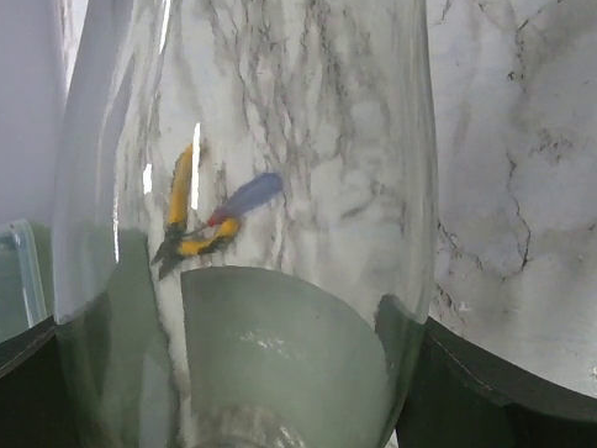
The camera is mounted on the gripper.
Input: Which one is deeper in the image, point (403,405) or point (555,447)?
Output: point (403,405)
Input: Tell me the depth offset from point (566,394) to point (549,269). In mm, please.
Output: 142
Input: I want to know how far point (564,244) is from the camera. In mm, please.
Output: 215
Input: How much distance separates the camera from point (569,141) in mm?
Output: 210
Input: Let me know whether point (505,163) is farther from the camera than 100 millimeters. Return a boolean.
Output: True
